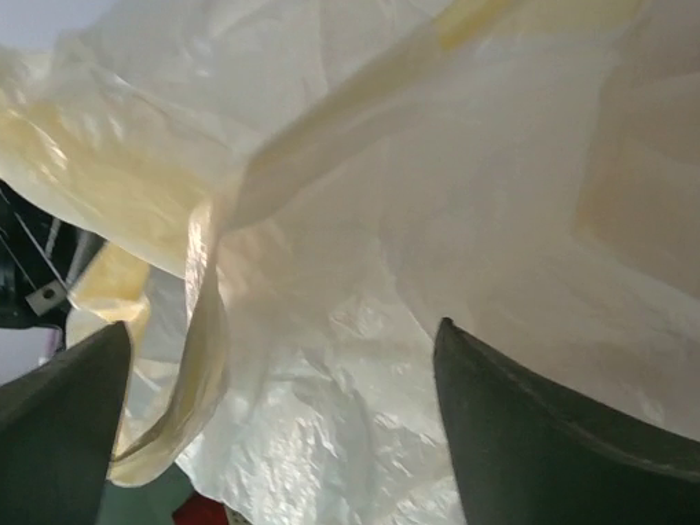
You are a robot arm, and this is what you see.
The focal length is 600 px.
Q: Give the depth of the spot at pixel (96, 24) relative to the camera. In inches, please.
A: 27.4 in
Q: quick check: the spot at pixel (11, 278) or the spot at pixel (33, 419) closer to cam?
A: The spot at pixel (33, 419)
Q: Can you tell if the spot at pixel (29, 275) is closer to the camera than the spot at pixel (537, 477)?
A: No
Q: camera to the spot at pixel (585, 445) distance pls
In inches, please.
A: 3.1 in
